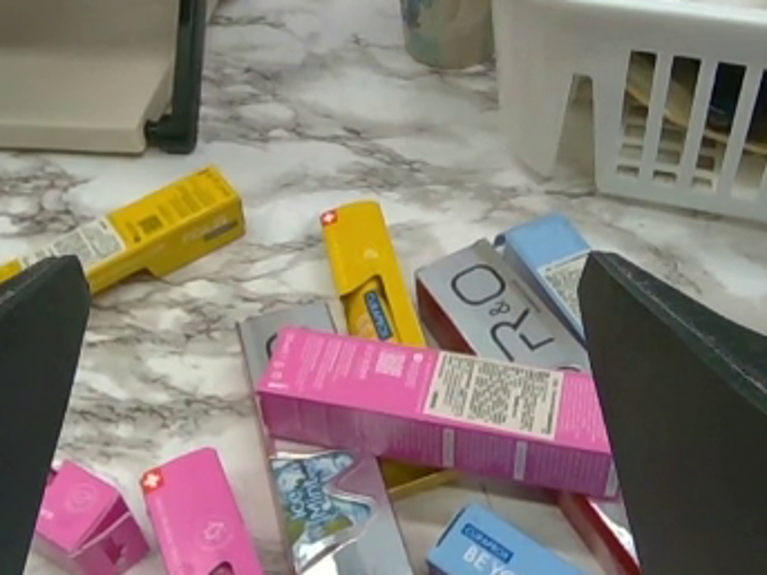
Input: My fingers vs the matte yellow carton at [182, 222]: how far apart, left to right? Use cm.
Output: 9.9 centimetres left
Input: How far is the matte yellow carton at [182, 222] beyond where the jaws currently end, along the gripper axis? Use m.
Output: 0.224 metres
